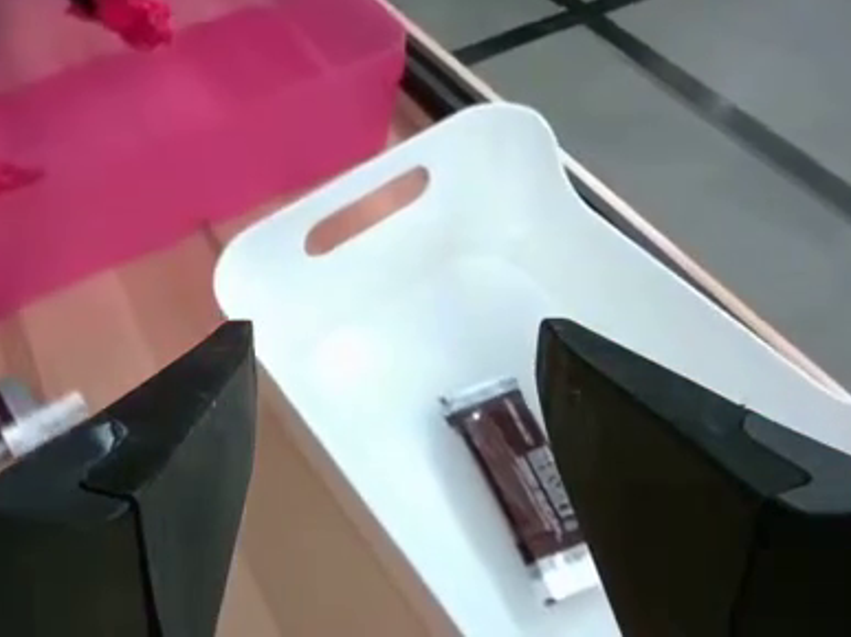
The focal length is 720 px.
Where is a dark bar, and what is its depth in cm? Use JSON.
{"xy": [522, 473], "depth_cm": 24.6}
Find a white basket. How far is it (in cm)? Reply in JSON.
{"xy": [616, 297], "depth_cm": 26.8}
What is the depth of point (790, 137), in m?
1.548
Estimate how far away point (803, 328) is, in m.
1.243
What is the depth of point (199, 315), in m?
0.312
